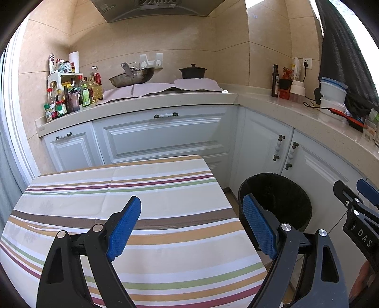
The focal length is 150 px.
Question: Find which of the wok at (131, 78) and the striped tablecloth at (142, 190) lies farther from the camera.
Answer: the wok

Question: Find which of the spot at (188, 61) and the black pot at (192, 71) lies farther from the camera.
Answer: the spot at (188, 61)

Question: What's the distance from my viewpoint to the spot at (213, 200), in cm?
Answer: around 31.7 cm

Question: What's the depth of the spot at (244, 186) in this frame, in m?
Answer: around 0.464 m

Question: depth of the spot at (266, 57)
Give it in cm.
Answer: around 69.3 cm

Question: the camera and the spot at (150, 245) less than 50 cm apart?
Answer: yes

